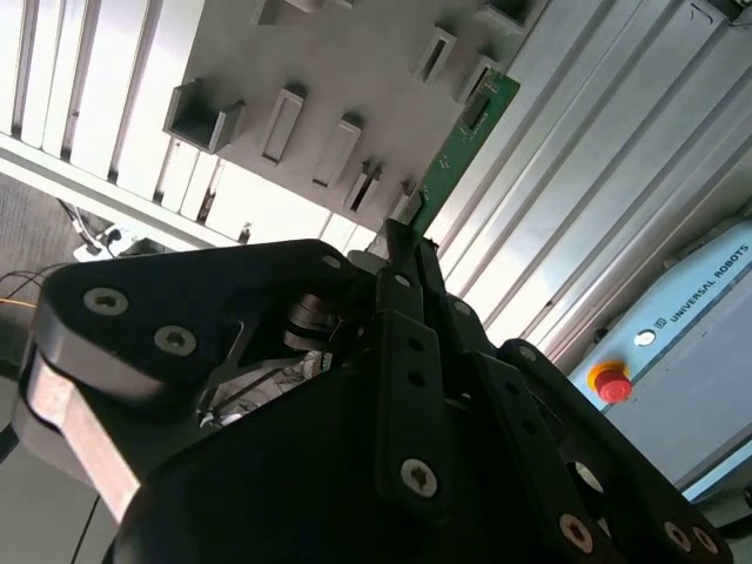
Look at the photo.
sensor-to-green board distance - 15.3 cm
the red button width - 3.0 cm
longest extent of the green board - 5.8 cm
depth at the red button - 40.3 cm
